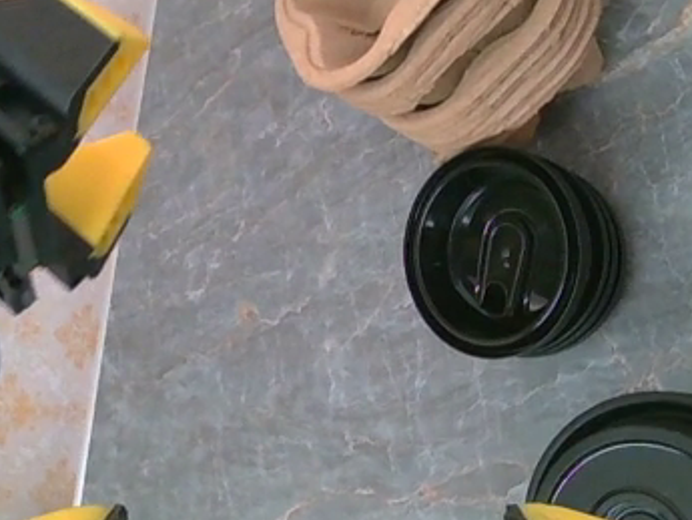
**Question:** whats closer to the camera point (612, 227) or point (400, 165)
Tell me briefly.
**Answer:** Point (612, 227) is nearer the lens.

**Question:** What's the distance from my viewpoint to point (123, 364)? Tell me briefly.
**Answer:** Around 24.1 inches.

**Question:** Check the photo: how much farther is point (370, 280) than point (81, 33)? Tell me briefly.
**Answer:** About 7.1 inches further away.

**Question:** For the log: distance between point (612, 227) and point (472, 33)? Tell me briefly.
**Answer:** They're about 4.2 inches apart.

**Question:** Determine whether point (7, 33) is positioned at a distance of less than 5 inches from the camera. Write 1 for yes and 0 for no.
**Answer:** 0

